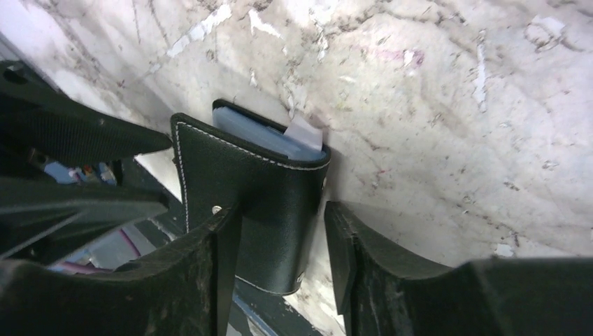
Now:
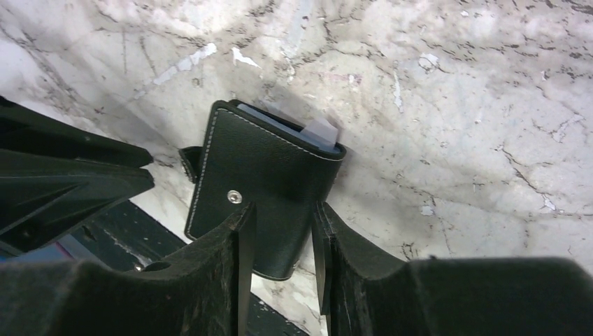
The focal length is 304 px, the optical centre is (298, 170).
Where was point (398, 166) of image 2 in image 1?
[468, 187]
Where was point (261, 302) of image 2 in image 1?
[286, 302]
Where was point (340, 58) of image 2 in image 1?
[393, 25]
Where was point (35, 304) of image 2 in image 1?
on the gripper
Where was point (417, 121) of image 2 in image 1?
[508, 126]
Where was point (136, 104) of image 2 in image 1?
[152, 79]
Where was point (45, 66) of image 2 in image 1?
[69, 33]
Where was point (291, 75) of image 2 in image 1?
[322, 49]
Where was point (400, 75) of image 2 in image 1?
[488, 54]
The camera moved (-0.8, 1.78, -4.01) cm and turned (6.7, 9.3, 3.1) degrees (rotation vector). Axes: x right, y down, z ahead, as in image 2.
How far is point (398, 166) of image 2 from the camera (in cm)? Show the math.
Same point in image 1: (468, 187)
Lens distortion: small
With the camera's turn undone = (468, 187) rotated by (-6.7, -9.3, -3.1) degrees = (411, 213)
Parallax in y = 213 - 166 = 47 px
Pixels from centre = 213 - 170 = 43 px
Depth = (focal length × move down - pixels from centre × move ahead) / parallax = (304 × 1.78 - 43 × (-4.01)) / 47 = (541.12 - (-172.43)) / 47 = 713.55 / 47 = 15.2 cm
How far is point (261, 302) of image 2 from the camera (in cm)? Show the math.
Same point in image 1: (286, 302)
Lens distortion: small
With the camera's turn undone = (286, 302) rotated by (-6.7, -9.3, -3.1) degrees = (242, 352)
Parallax in y = 352 - 302 = 50 px
Pixels from centre = 352 - 170 = 182 px
Depth = (focal length × move down - pixels from centre × move ahead) / parallax = (304 × 1.78 - 182 × (-4.01)) / 50 = (541.12 - (-729.82)) / 50 = 1270.94 / 50 = 25.4 cm
